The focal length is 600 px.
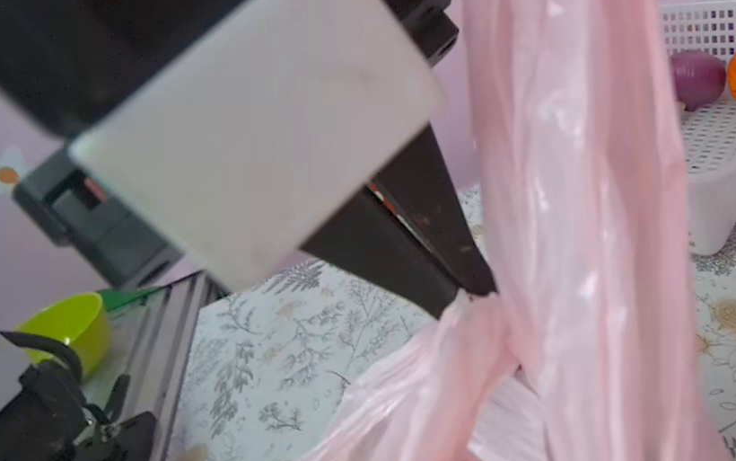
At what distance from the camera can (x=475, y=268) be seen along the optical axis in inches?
5.65

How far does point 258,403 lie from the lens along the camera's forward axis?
1.945 ft

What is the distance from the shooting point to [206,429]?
0.599 metres

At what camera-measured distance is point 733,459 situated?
1.146 ft

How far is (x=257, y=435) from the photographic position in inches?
22.14

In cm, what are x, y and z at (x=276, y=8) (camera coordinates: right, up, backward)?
(-0.8, 1.9, -5.8)

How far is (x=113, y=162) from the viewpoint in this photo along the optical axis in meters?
0.060

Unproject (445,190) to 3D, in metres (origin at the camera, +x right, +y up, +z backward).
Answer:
(0.018, 0.008, -0.137)

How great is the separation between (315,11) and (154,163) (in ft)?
0.063

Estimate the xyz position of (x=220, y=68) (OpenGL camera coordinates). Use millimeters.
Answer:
(-13, 14, -59)

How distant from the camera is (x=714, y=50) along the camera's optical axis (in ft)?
2.057

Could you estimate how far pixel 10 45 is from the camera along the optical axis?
0.056 metres

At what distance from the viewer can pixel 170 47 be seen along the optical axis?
0.058 meters
